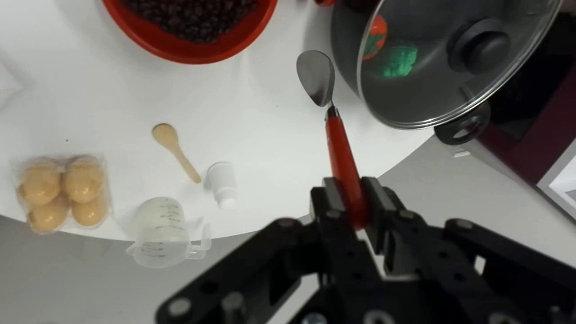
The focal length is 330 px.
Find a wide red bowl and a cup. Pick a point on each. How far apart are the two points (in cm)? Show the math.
Wide red bowl: at (185, 52), depth ≈ 33.5 cm
Cup: at (163, 246), depth ≈ 47.1 cm
Offset across the image ≈ 24.4 cm
Depth offset = 47.1 − 33.5 = 13.6 cm
Distance = √(offset across the image² + depth offset²) = √(24.4² + 13.6²) = 27.9 cm
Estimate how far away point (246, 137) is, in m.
0.503
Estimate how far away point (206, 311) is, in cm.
8.3
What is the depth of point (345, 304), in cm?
7.8
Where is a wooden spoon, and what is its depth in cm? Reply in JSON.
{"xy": [164, 134], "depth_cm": 45.2}
